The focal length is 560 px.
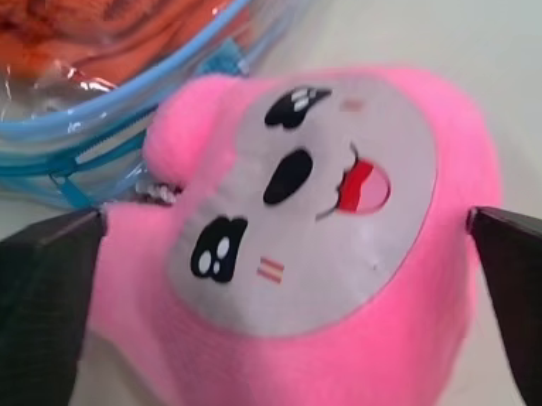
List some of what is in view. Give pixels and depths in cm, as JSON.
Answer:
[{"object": "pink plush toy", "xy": [320, 266], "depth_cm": 9.8}]

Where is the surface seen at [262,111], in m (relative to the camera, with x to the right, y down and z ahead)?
(-0.002, -0.021, 0.125)

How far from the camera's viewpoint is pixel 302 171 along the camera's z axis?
0.347 feet

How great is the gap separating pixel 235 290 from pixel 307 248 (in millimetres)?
16

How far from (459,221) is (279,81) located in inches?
2.07

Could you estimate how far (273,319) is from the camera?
0.10m

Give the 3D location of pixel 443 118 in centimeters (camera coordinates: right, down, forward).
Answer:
(3.4, -1.7, 11.1)

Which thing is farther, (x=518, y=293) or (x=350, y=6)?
(x=350, y=6)

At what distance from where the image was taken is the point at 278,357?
9.5cm

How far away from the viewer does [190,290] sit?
108 millimetres

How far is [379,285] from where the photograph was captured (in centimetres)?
9.7

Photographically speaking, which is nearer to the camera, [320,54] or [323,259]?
[323,259]

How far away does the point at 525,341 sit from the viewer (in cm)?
8.6

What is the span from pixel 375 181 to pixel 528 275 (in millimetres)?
29

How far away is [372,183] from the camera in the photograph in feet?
0.33

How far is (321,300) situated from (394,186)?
0.02 m

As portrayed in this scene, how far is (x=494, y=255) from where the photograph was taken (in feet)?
0.32

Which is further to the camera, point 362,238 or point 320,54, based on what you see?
point 320,54
